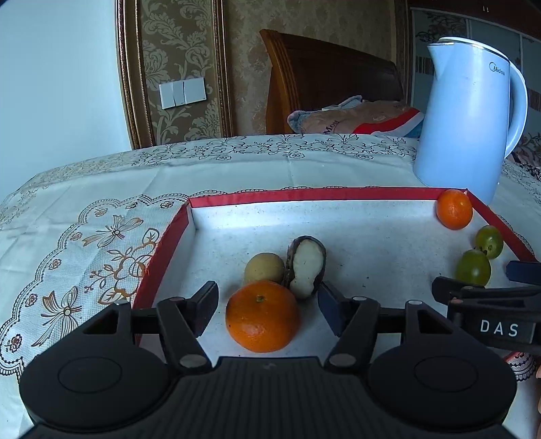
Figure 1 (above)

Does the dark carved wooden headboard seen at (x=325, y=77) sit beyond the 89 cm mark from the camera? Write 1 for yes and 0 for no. 1
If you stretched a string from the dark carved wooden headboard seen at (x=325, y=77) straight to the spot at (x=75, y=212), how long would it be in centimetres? about 129.4 cm
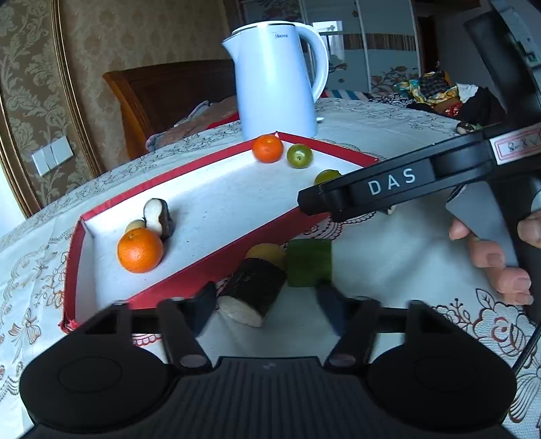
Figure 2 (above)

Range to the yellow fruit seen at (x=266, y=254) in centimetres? about 16.9 cm
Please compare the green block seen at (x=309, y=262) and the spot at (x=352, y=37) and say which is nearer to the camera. the green block seen at (x=309, y=262)
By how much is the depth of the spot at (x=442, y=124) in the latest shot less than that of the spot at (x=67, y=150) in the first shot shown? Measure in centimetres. 15.1 cm
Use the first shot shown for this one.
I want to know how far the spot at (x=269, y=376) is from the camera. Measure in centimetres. about 5.4 cm
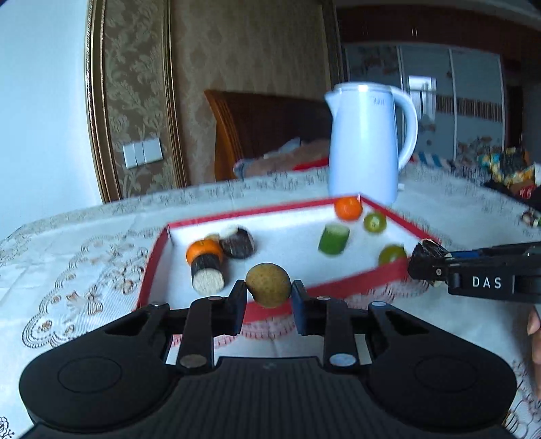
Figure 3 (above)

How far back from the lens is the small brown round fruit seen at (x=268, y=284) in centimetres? about 14.1 cm
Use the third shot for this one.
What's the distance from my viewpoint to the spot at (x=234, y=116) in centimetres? about 125.2 cm
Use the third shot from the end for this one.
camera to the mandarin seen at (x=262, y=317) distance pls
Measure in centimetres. about 12.4 cm
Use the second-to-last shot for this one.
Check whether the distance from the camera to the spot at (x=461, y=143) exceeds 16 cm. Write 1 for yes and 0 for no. 0
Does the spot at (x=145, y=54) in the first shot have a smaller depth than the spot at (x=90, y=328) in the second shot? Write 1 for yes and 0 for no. 0
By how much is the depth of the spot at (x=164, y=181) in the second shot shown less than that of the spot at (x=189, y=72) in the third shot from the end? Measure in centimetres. 44.0 cm
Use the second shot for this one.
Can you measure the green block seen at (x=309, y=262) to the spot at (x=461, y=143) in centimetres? about 11.1 cm
